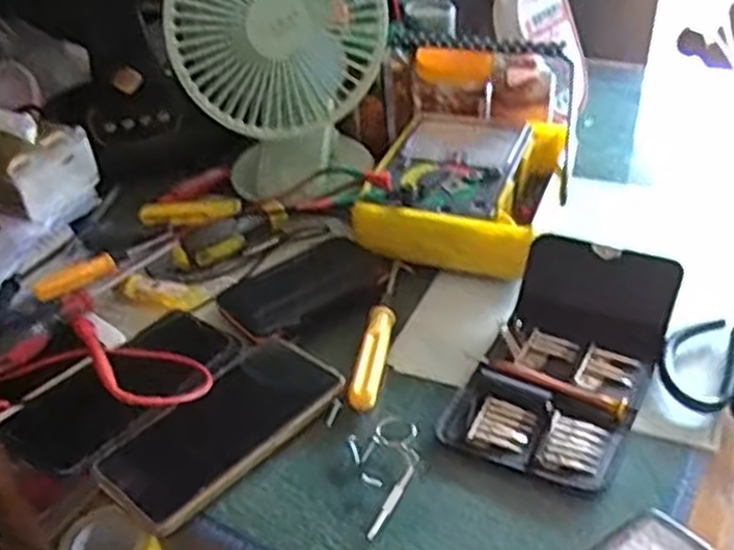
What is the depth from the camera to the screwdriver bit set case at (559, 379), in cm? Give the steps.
Opposite edges: (610, 246), (517, 471)
Actual size across the line of sight ~ 16.3 cm
Size in the image = sqrt((610 - 517)**2 + (471 - 246)**2) = 243 px
Focal length ~ 780 px
Distance from the camera = focal length * actual size / size in the image = 780 * 16.3 / 243 = 52.3 cm
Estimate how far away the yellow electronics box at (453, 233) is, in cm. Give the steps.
Opposite edges: (353, 202), (556, 201)
Actual size across the line of sight ~ 17.2 cm
Size in the image = sqrt((556 - 353)**2 + (202 - 201)**2) = 203 px
Distance from the camera = focal length * actual size / size in the image = 780 * 17.2 / 203 = 66.1 cm
